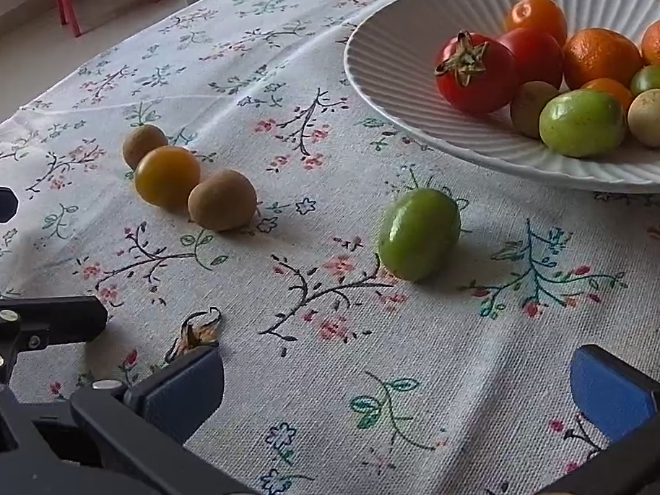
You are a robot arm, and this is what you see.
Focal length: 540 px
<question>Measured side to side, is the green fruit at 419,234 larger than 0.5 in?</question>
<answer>yes</answer>
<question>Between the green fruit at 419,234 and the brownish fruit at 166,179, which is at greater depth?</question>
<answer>brownish fruit</answer>
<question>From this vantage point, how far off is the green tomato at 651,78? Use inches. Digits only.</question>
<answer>8.4</answer>
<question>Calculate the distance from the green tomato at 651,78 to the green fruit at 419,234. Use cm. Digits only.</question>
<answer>13.1</answer>
